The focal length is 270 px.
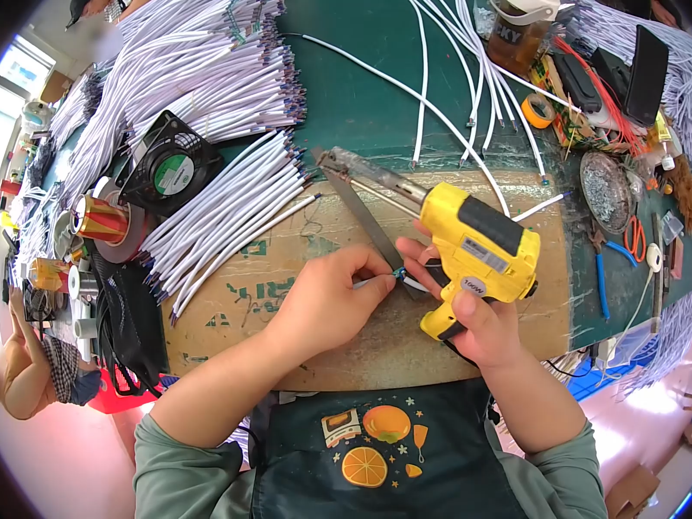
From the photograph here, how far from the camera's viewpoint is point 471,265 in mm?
162

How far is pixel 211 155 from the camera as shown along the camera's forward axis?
1.071 feet

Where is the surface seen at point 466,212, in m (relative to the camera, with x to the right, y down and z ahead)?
(0.071, -0.028, 0.144)

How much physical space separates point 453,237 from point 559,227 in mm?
260

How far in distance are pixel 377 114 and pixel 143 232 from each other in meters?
0.376

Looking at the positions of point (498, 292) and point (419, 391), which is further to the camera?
point (419, 391)

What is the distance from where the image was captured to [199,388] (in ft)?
0.677

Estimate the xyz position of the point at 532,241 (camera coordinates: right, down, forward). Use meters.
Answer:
(0.111, -0.011, 0.132)

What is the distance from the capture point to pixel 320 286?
220mm

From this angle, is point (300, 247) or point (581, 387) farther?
point (581, 387)

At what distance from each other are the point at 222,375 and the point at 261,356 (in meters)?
0.047

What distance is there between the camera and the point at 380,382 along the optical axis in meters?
0.296

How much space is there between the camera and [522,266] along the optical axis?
13.2 centimetres

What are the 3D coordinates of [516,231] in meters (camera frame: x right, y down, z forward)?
(0.102, -0.017, 0.136)

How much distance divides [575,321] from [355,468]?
346 millimetres

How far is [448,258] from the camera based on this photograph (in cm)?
17.3

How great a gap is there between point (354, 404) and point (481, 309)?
187 mm

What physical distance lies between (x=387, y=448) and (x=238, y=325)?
233mm

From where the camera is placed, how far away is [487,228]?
137mm

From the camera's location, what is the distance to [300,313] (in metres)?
0.216

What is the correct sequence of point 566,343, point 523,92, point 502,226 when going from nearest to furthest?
point 502,226
point 566,343
point 523,92

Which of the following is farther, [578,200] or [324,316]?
[578,200]

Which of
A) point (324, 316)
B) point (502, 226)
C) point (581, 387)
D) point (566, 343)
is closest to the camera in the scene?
point (502, 226)
